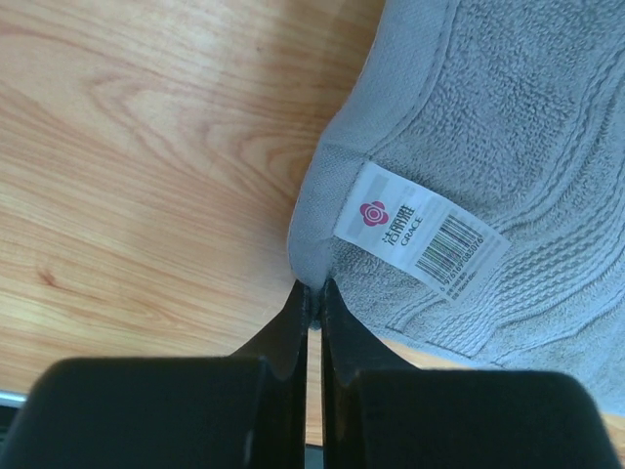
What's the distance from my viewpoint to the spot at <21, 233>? Approximately 12.9cm
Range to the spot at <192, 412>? Approximately 3.0cm
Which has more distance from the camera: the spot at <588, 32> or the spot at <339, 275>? The spot at <339, 275>
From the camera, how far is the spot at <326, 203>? Approximately 12.4cm
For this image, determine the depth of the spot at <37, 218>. Approximately 12.6cm
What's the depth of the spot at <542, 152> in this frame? Approximately 11.7cm
